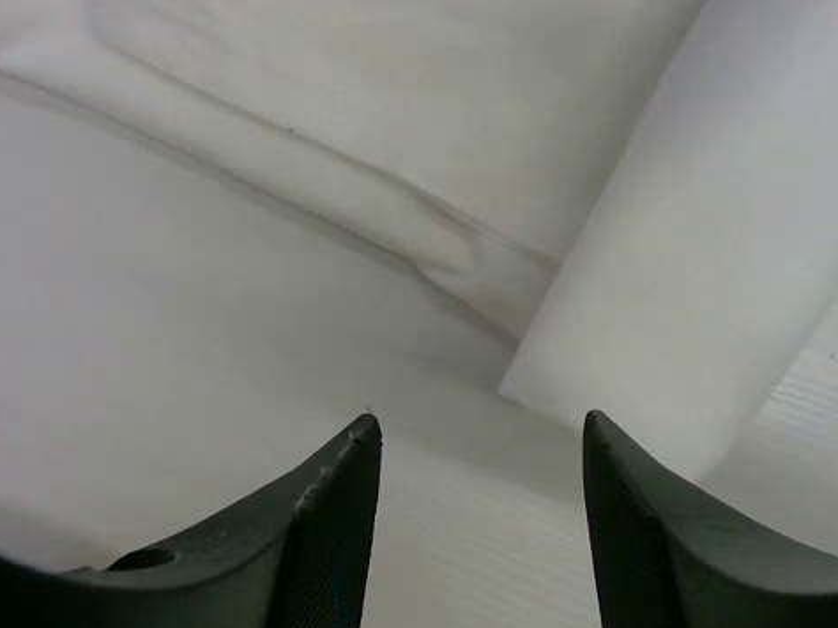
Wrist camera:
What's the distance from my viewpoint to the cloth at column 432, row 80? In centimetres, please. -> 21.4
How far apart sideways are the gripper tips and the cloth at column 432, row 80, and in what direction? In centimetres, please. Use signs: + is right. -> -1.4
